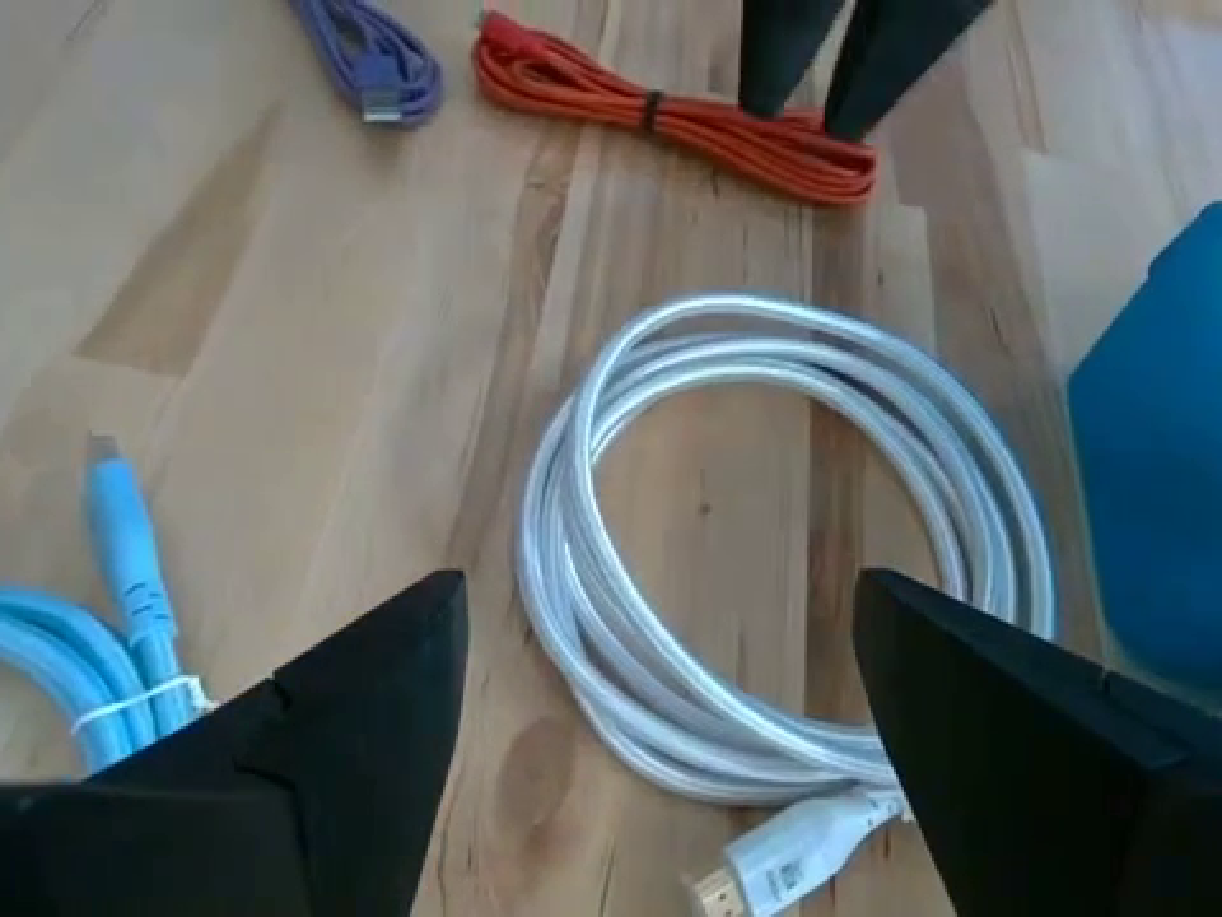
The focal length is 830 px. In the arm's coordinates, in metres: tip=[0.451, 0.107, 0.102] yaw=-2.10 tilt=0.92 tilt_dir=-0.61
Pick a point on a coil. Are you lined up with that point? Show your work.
Coil: at (841, 375)
Spot straight below the gripper: (595, 766)
Offset right in the image ~ 0.076 m
Offset up in the image ~ 0.116 m
Image right, in the arm's axes = (cos(yaw), sin(yaw)) = (cos(-2.10), sin(-2.10)) = (-0.505, -0.863)
Image up, in the arm's axes = (-sin(yaw), cos(yaw)) = (0.863, -0.505)
Move = offset right * image right + offset up * image up = 0.076 * (-0.505, -0.863) + 0.116 * (0.863, -0.505) = (0.062, -0.124) m
Target = tip + move = (0.451, 0.107) + (0.062, -0.124) = (0.513, -0.017) m
Length of the move = sqrt(0.062**2 + (-0.124)**2) = 0.139 m
Lined up (within 0.02 m)? 0.139 >= 0.02, so no
